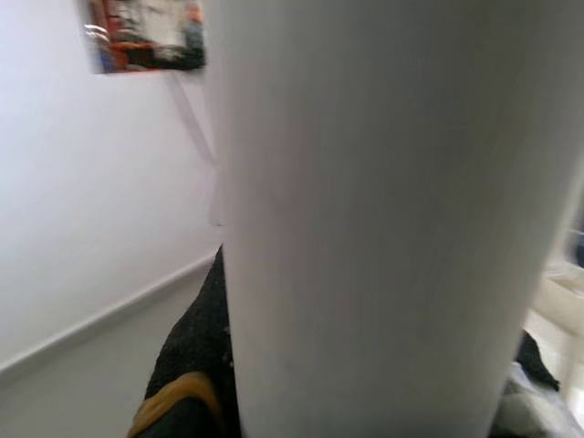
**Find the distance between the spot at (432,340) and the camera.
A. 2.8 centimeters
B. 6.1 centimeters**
B

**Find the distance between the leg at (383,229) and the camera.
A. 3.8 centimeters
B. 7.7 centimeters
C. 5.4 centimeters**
C

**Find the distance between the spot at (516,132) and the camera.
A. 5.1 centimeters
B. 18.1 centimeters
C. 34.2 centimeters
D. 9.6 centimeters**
A

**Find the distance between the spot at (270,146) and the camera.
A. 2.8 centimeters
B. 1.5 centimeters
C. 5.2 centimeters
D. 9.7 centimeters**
C

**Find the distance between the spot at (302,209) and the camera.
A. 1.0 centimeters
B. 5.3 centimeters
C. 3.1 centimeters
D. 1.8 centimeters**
B

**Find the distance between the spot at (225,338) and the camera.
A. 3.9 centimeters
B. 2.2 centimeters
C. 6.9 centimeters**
C

